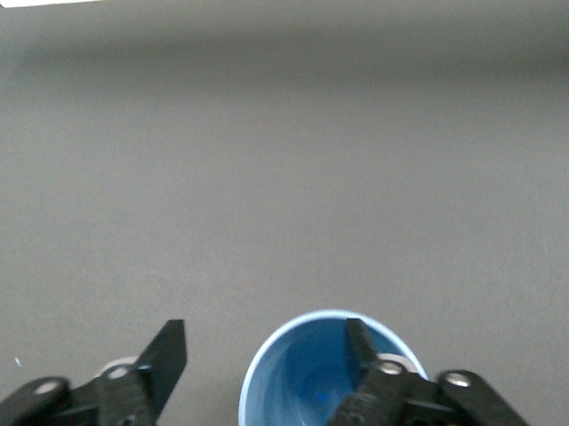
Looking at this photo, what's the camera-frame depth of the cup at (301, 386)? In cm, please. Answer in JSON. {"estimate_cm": 22.1}
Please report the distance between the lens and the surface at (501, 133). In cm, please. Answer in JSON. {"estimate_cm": 31.1}
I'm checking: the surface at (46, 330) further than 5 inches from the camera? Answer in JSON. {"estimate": true}
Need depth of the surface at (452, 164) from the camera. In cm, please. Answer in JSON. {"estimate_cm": 30.2}
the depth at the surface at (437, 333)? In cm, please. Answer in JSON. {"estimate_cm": 24.1}
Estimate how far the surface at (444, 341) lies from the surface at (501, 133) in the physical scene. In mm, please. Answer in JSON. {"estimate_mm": 198}
